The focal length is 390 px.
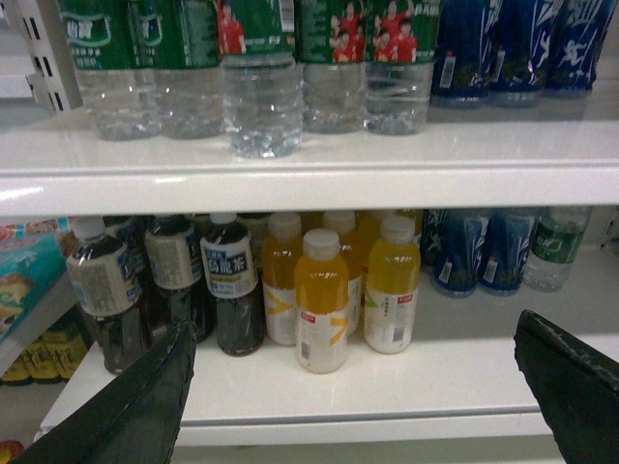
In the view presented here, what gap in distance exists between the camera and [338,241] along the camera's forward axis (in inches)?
16.60

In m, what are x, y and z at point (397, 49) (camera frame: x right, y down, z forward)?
(0.068, -0.163, 0.325)

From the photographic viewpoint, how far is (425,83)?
34.4cm

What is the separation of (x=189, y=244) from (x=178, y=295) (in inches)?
2.79

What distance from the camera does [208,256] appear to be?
44.0cm

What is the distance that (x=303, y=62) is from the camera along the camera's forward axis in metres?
0.347

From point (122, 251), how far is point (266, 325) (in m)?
0.205

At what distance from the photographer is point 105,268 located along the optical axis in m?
0.413

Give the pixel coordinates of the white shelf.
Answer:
(319, 159)

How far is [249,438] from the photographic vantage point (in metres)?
0.438

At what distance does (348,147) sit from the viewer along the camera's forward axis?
0.331 meters

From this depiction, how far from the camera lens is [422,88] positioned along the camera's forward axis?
34.7cm

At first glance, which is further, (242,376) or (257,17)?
(242,376)

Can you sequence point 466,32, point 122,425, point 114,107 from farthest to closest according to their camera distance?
1. point 466,32
2. point 114,107
3. point 122,425

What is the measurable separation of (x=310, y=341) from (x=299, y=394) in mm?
67

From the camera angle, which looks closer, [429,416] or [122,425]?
[122,425]

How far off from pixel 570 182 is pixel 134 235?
1.498ft

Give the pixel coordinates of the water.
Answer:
(260,92)

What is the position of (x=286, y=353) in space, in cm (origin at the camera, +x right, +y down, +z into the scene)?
(-4.1, 15.1, 51.9)
